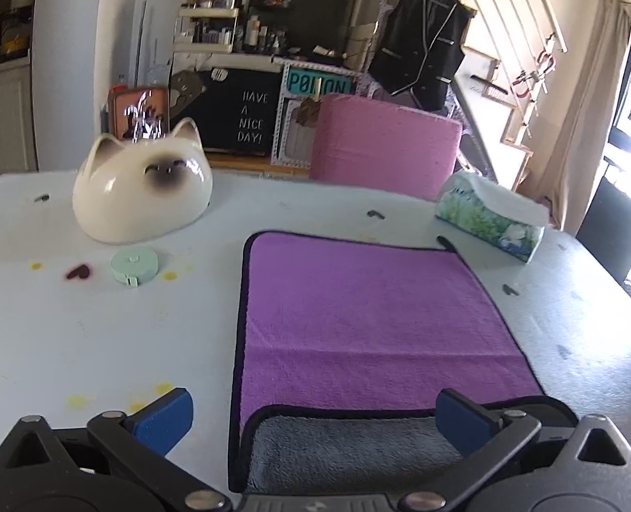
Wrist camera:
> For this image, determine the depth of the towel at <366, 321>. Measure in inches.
about 13.3 inches
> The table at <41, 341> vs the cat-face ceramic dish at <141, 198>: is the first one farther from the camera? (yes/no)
no
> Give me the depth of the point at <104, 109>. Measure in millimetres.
about 1781 millimetres
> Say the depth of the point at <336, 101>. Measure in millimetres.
about 1623 millimetres
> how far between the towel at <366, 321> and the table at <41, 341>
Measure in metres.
about 0.293 metres
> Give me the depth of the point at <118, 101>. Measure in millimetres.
about 351 millimetres
